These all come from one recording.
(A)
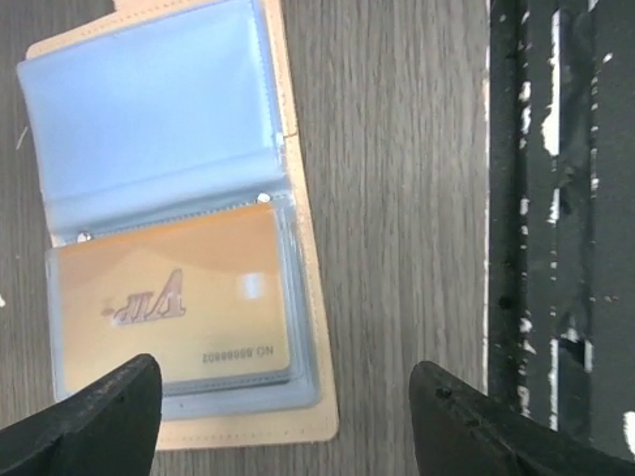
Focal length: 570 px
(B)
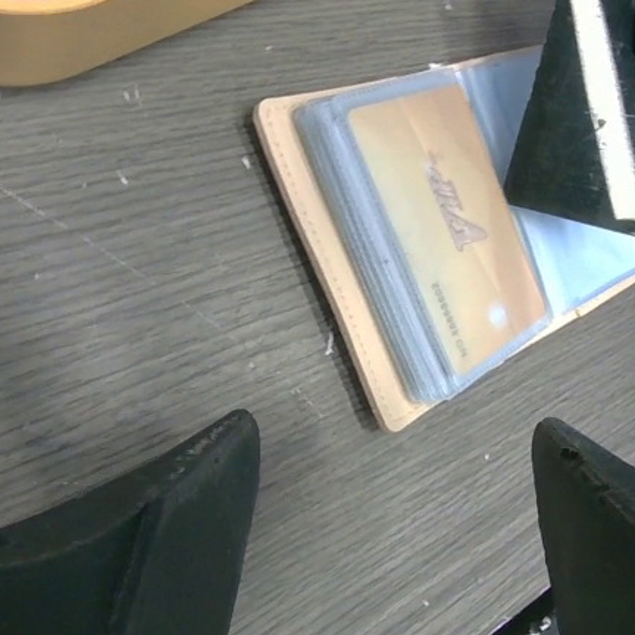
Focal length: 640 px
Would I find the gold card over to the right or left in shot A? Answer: Left.
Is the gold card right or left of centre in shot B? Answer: Right.
